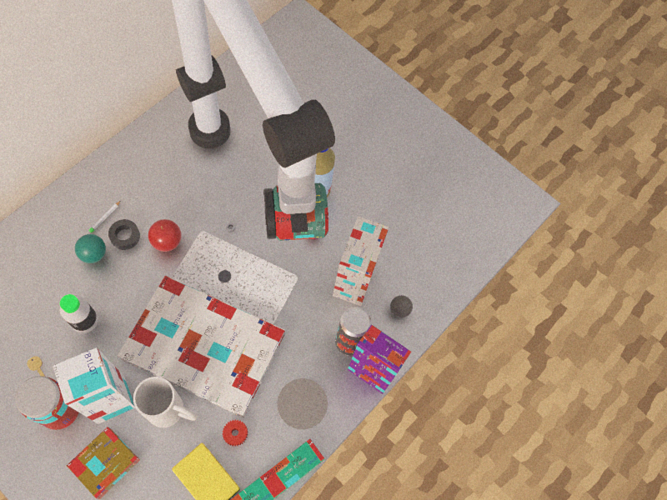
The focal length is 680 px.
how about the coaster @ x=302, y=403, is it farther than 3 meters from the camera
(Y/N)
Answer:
N
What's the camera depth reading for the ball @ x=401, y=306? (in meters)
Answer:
Around 1.27 meters.
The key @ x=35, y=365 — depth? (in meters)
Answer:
Looks like 1.22 meters.
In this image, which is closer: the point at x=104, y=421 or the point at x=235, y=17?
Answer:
The point at x=235, y=17 is the nearer one.
